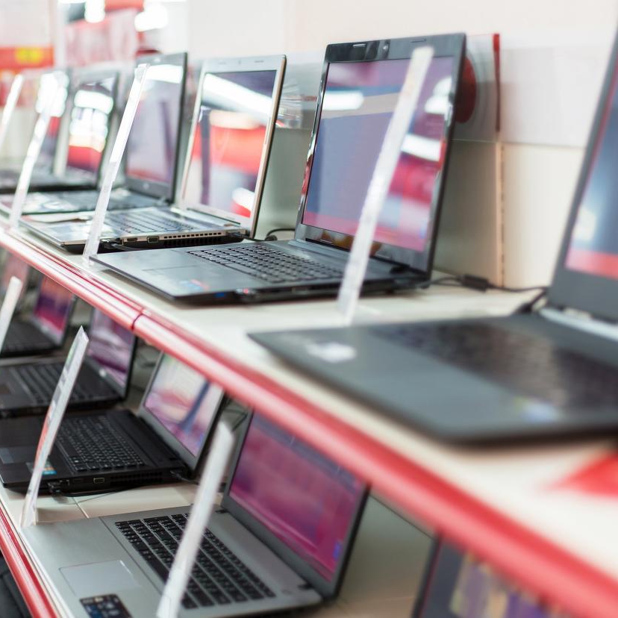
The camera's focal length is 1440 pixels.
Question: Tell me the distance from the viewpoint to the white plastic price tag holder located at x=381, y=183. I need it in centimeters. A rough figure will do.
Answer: 130 centimeters

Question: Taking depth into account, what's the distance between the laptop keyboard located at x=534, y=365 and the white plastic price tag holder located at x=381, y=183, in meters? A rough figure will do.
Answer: 0.25 meters

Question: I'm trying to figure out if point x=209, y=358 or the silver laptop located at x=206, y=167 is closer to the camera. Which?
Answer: Point x=209, y=358

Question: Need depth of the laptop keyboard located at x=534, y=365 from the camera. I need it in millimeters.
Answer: 1142 millimeters

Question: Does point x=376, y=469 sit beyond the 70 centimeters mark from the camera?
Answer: Yes

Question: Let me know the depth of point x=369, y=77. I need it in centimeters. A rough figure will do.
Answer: 158 centimeters

